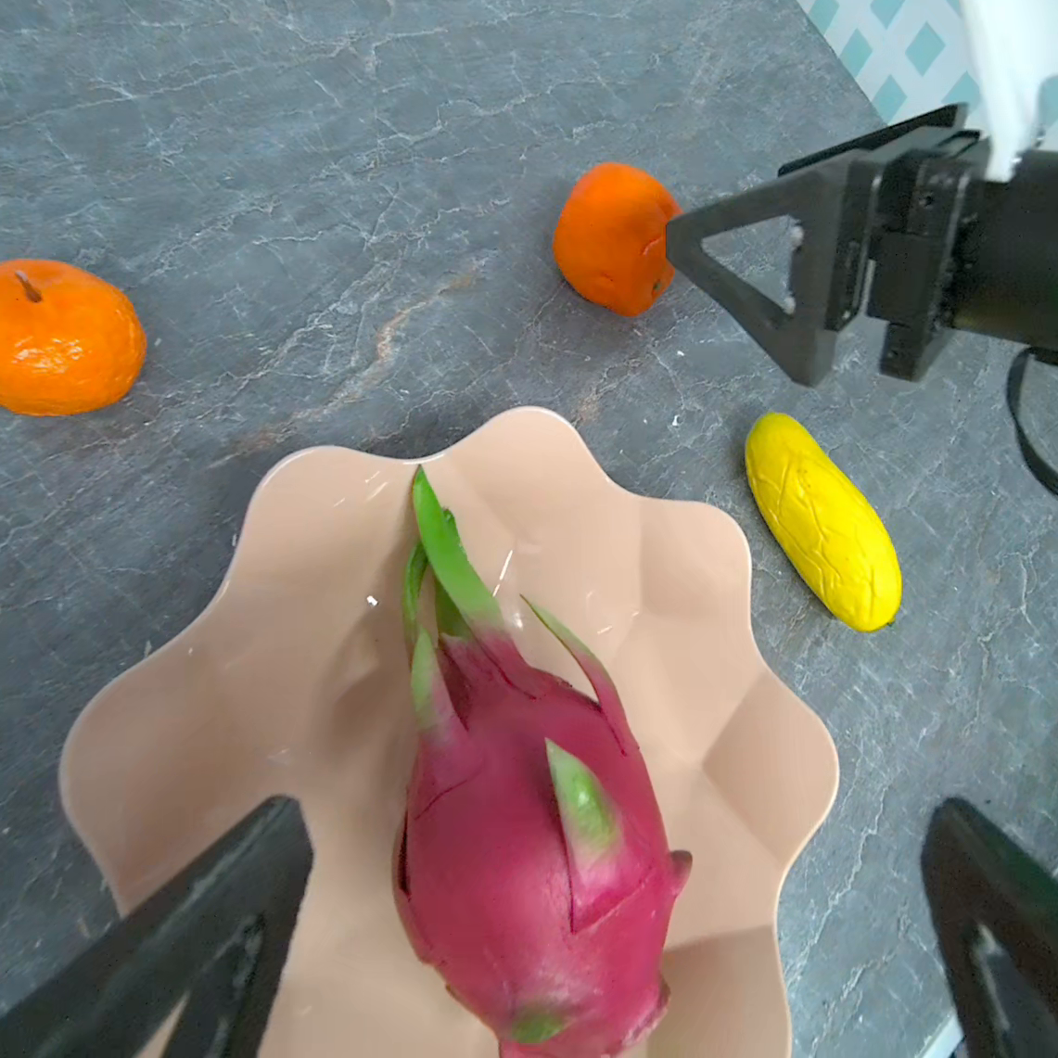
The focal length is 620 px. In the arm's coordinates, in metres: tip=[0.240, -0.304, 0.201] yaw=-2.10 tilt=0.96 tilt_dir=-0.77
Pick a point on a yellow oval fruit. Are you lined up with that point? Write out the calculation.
Yellow oval fruit: at (814, 507)
Where the gripper would land if lowered vertically: (492, 832)
Offset right in the image ≈ 0.168 m
Offset up in the image ≈ 0.139 m
Image right, in the arm's axes = (cos(yaw), sin(yaw)) = (cos(-2.10), sin(-2.10)) = (-0.505, -0.863)
Image up, in the arm's axes = (-sin(yaw), cos(yaw)) = (0.863, -0.505)
Move = offset right × image right + offset up × image up = 0.168 × (-0.505, -0.863) + 0.139 × (0.863, -0.505) = (0.035, -0.215) m
New position = tip + move = (0.240, -0.304) + (0.035, -0.215) = (0.275, -0.519) m
Length of the move = √(0.035² + (-0.215)²) = 0.218 m
Lined up (within 0.02 m)? 0.218 ≥ 0.02, so no
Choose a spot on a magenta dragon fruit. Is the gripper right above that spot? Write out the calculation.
Magenta dragon fruit: at (541, 878)
Where the gripper would land if lowered vertically: (492, 832)
Offset right in the image ≈ 0.015 m
Offset up in the image ≈ -0.011 m
Image right, in the arm's axes = (cos(yaw), sin(yaw)) = (cos(-2.10), sin(-2.10)) = (-0.505, -0.863)
Image up, in the arm's axes = (-sin(yaw), cos(yaw)) = (0.863, -0.505)
Move = offset right × image right + offset up × image up = 0.015 × (-0.505, -0.863) + (-0.011) × (0.863, -0.505) = (-0.017, -0.007) m
New position = tip + move = (0.240, -0.304) + (-0.017, -0.007) = (0.223, -0.311) m
Length of the move = √((-0.017)² + (-0.007)²) = 0.018 m
Lined up (within 0.02 m)? 0.018 < 0.02, so yes
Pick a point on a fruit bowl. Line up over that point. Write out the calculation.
Fruit bowl: at (263, 707)
Where the gripper would land if lowered vertically: (492, 832)
Offset right in the image ≈ -0.074 m
Offset up in the image ≈ 0.037 m
Image right, in the arm's axes = (cos(yaw), sin(yaw)) = (cos(-2.10), sin(-2.10)) = (-0.505, -0.863)
Image up, in the arm's axes = (-sin(yaw), cos(yaw)) = (0.863, -0.505)
Move = offset right × image right + offset up × image up = -0.074 × (-0.505, -0.863) + 0.037 × (0.863, -0.505) = (0.069, 0.045) m
New position = tip + move = (0.240, -0.304) + (0.069, 0.045) = (0.309, -0.259) m
Length of the move = √(0.069² + 0.045²) = 0.082 m
Lined up before the move (within 0.02 m)? 0.082 ≥ 0.02, so no
